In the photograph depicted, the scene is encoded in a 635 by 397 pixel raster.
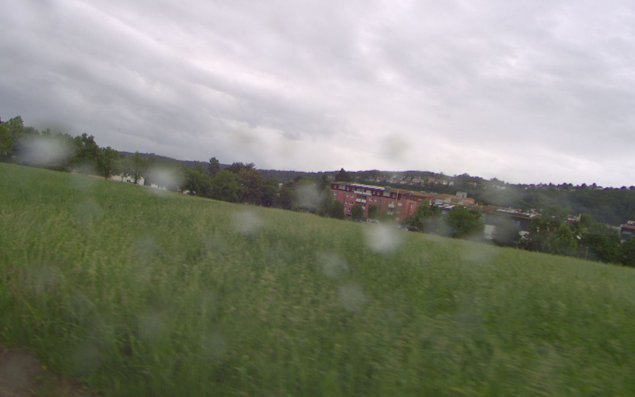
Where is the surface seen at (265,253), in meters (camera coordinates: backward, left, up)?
(-7.70, 0.89, -0.89)

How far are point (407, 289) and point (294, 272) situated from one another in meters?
1.75

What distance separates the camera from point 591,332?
557 cm

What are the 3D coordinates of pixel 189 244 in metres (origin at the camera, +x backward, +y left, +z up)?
(-8.06, 2.31, -0.80)

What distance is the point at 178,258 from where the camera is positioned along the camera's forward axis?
6.73 meters

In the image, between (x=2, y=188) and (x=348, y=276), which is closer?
(x=348, y=276)

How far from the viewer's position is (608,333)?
5.70m

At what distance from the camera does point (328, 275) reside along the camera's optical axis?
6.80 metres

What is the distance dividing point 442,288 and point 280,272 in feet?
8.17

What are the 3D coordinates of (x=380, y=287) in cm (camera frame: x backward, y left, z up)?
(-669, -87, -122)

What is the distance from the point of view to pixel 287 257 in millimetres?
8761

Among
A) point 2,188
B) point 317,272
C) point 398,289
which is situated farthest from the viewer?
point 2,188

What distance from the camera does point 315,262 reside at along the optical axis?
8320 mm

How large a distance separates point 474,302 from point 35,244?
568 centimetres

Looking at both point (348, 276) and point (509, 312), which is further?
point (348, 276)

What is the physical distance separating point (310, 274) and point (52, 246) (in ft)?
12.4

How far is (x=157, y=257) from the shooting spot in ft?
22.4

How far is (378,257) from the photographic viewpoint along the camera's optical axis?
370 inches

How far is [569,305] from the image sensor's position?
696 centimetres

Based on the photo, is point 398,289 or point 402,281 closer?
point 398,289

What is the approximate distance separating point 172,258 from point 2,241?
230cm

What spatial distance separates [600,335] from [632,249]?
9276cm

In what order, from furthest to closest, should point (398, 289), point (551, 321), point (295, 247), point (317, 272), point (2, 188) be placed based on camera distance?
point (2, 188) → point (295, 247) → point (317, 272) → point (398, 289) → point (551, 321)
